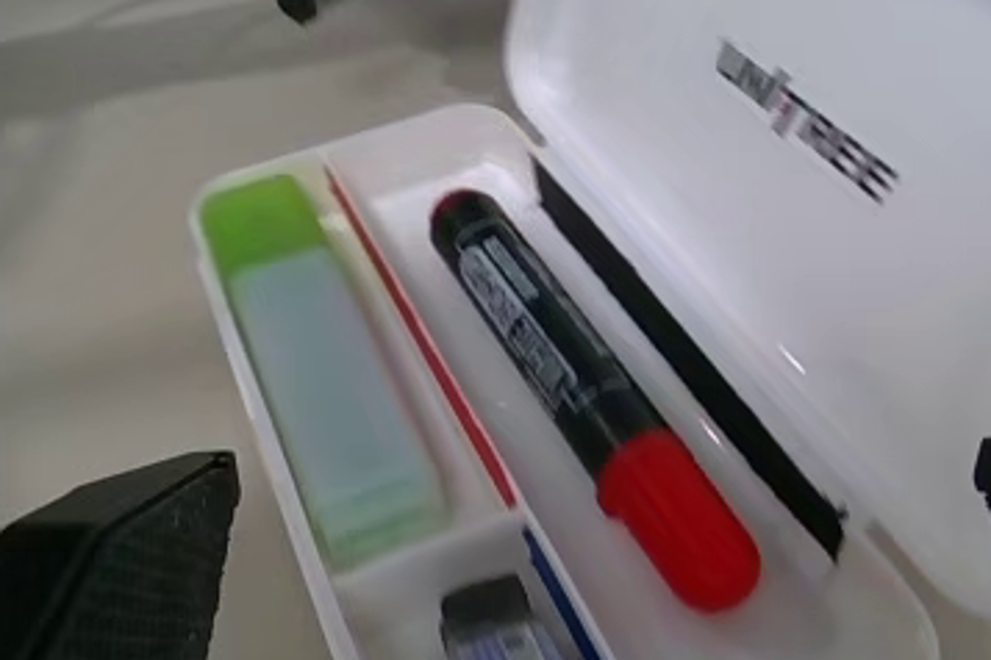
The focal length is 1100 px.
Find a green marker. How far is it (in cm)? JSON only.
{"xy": [362, 467], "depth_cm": 23.6}
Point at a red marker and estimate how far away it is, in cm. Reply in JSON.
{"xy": [653, 486], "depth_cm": 21.6}
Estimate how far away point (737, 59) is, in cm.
24.0
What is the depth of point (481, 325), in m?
0.276
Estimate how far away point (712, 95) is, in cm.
25.2
